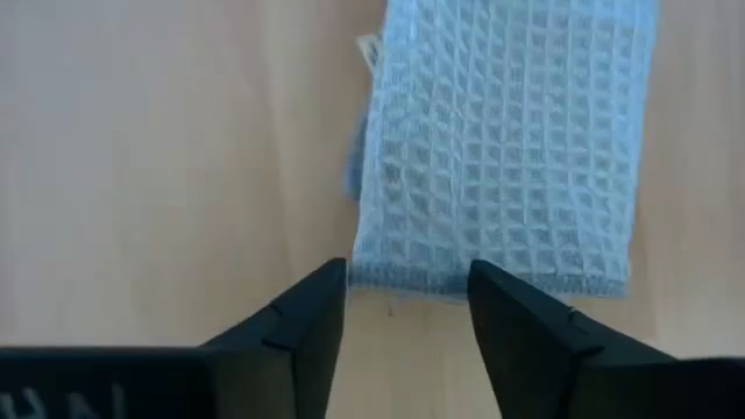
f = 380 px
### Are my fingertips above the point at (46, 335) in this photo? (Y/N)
Y

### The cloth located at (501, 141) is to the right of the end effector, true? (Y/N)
Y

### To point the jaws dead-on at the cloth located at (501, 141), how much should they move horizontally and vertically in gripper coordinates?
right 30 mm and up 36 mm

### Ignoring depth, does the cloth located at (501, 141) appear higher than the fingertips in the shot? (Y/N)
Y

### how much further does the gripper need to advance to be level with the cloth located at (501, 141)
25 mm

